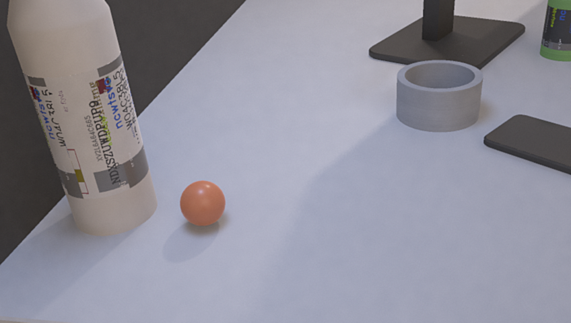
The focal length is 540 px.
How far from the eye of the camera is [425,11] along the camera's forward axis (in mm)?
804

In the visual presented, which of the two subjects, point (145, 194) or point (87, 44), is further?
point (145, 194)

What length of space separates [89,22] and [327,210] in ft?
0.816

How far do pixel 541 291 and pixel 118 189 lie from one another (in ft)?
1.112

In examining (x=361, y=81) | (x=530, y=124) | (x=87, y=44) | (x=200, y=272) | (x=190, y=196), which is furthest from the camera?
(x=361, y=81)

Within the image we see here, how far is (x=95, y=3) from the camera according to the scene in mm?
409

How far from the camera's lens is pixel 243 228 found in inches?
18.69

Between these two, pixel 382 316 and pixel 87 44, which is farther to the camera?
pixel 87 44

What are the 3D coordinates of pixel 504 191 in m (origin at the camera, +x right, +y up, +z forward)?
(0.197, -0.027, 0.489)

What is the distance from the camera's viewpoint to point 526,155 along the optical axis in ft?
1.725

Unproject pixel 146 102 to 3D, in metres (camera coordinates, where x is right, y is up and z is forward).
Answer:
(-0.183, 0.078, 0.718)

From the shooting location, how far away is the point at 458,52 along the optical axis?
767mm

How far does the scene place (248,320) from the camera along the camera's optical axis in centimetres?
38.2

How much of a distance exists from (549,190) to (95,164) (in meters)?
0.393

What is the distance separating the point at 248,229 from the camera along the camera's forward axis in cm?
47.2

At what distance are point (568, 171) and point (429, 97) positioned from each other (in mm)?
153

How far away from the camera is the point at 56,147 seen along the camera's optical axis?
44.3 cm
